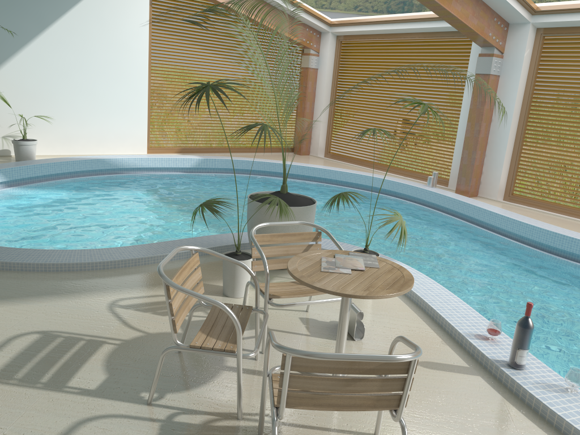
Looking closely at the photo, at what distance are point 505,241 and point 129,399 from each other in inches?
249

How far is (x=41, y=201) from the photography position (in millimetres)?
7365

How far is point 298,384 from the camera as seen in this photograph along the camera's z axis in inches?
78.3

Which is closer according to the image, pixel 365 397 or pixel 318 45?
pixel 365 397

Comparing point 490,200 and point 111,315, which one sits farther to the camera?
point 490,200

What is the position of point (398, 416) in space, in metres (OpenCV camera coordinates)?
(0.45, 0.82, 2.08)

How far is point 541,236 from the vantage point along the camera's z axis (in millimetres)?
7057

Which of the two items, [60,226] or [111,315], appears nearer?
[111,315]

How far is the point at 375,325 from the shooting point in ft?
12.4

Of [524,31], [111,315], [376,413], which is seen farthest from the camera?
[524,31]

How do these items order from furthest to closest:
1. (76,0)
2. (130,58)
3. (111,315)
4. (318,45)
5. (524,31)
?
(318,45) → (130,58) → (76,0) → (524,31) → (111,315)

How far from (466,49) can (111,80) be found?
23.2 ft

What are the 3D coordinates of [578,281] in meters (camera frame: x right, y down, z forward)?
(3.44, 0.76, 5.98)

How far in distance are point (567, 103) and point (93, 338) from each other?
8.34 m

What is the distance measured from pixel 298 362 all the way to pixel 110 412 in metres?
1.20

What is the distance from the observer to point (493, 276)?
5892mm

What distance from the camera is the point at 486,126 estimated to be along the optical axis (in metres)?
9.01

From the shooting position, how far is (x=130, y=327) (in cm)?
342

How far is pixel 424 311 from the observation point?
4.10 metres

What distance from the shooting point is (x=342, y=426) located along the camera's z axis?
2.60 metres

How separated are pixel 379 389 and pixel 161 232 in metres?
4.86

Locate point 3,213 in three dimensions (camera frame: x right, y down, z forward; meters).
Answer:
(-3.79, -0.06, 6.64)

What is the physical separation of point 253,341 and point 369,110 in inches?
375
